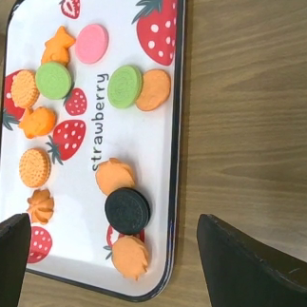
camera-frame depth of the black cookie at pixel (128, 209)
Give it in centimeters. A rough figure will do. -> 35 centimeters
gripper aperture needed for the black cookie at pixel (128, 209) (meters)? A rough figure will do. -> 0.05 meters
